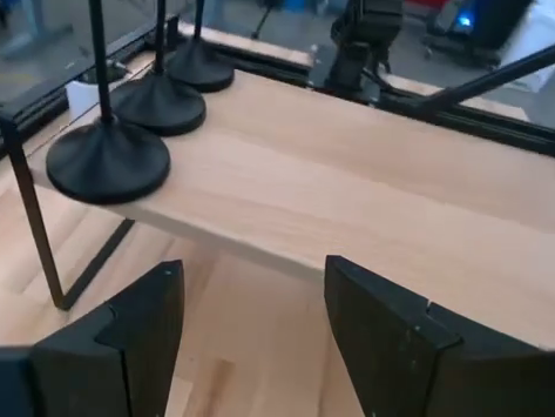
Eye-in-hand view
Prompt: In this picture, how far from the camera is the black candle holder at 197,69? Spell it out.
Response: Thirty centimetres.

Prompt: Gripper frame: the black candle holder at 197,69's up/down offset from the tool axis? Spell it out.
Response: Six centimetres up.

Prompt: Where does the black candle holder at 197,69 sit laterally compared with the fingertips? Spell it out.
Response: Three centimetres left.

